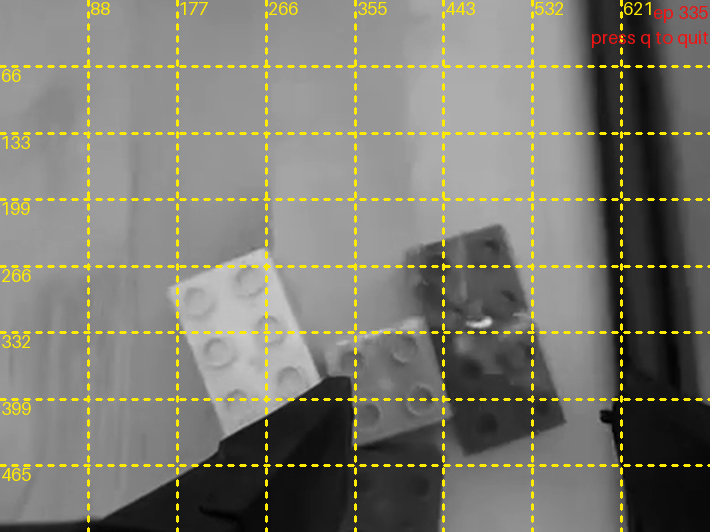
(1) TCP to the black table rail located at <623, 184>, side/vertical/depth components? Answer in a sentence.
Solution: In gripper coordinates, the offset from the fingertips to the black table rail located at <623, 184> is 5 cm right, 2 cm up and 9 cm forward.
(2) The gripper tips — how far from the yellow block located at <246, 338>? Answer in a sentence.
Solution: Measured from the fingertips, the yellow block located at <246, 338> is 9 cm away.
